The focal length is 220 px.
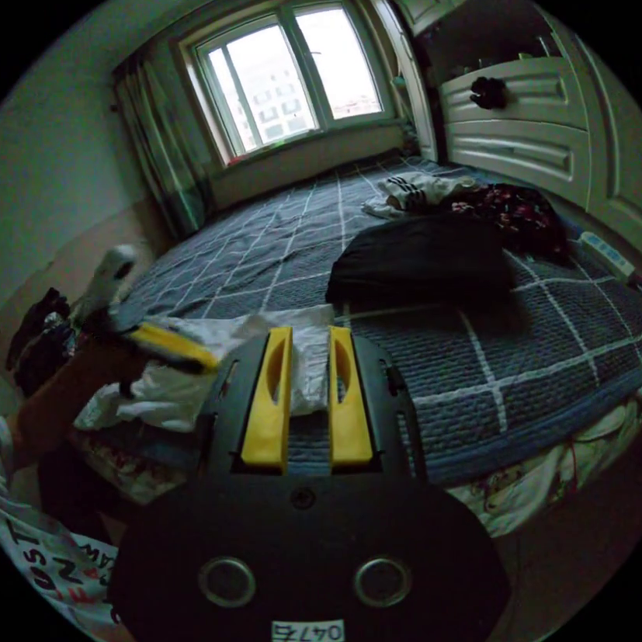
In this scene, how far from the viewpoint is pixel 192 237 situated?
77.63 inches

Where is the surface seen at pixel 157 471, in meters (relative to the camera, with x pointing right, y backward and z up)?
(-0.347, -0.309, -0.313)

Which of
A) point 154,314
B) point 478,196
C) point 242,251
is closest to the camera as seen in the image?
point 478,196

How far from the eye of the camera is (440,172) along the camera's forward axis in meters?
1.190

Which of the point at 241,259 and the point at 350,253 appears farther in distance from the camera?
the point at 241,259

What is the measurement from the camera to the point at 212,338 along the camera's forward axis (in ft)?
1.858

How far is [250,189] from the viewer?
231.1cm

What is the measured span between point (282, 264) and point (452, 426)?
729 millimetres

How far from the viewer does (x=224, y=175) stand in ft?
7.092

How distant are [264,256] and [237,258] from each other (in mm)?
179

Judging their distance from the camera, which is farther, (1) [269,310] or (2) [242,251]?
(2) [242,251]

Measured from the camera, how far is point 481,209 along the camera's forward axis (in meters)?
0.582

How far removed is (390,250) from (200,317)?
63.8 cm

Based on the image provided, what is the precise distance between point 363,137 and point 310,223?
1.834m

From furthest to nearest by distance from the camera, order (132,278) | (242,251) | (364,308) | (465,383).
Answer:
1. (132,278)
2. (242,251)
3. (364,308)
4. (465,383)

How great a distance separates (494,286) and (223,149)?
3017mm

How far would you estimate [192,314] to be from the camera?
0.723 m

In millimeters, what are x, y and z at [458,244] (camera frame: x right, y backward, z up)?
(331, -451, 186)

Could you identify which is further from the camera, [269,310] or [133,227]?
[133,227]

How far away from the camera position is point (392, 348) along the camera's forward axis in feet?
1.294

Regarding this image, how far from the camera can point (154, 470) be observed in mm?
311

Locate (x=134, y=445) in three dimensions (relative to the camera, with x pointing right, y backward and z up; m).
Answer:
(-0.442, -0.345, -0.289)

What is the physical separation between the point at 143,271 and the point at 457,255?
105.47 inches
